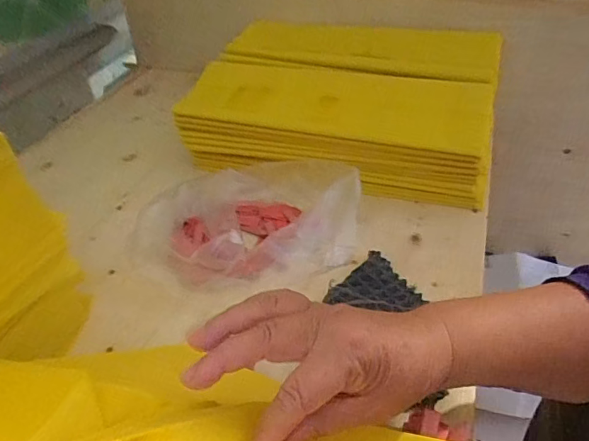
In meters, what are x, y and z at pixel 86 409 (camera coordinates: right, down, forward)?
(-0.123, 0.113, 0.285)

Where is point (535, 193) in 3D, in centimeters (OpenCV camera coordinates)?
(42.5, -4.7, 83.0)

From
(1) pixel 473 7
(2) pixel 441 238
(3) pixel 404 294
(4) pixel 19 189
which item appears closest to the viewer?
(4) pixel 19 189

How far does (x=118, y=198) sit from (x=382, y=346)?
0.451m

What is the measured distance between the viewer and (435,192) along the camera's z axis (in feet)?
1.824

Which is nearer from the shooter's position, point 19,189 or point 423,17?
point 19,189

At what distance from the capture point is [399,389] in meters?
0.259

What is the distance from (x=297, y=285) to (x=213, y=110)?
244 millimetres

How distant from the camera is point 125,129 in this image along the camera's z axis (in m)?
0.747

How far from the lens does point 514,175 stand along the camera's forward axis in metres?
0.826

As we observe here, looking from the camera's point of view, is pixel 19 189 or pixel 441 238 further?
pixel 441 238

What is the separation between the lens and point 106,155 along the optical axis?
683 millimetres

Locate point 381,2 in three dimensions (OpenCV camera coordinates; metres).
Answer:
(0.133, -0.330, 0.740)

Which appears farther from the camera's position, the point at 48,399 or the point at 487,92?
the point at 487,92

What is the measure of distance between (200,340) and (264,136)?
1.163 ft

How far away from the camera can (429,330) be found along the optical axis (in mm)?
282

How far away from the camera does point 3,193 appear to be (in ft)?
1.136

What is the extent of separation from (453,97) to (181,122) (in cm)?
33.0

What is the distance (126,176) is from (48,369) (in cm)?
36.5

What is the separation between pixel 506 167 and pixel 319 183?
1.475 feet

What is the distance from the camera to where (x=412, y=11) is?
733mm

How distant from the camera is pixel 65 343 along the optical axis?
0.442 m

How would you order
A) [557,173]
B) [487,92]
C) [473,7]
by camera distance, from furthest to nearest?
1. [557,173]
2. [473,7]
3. [487,92]
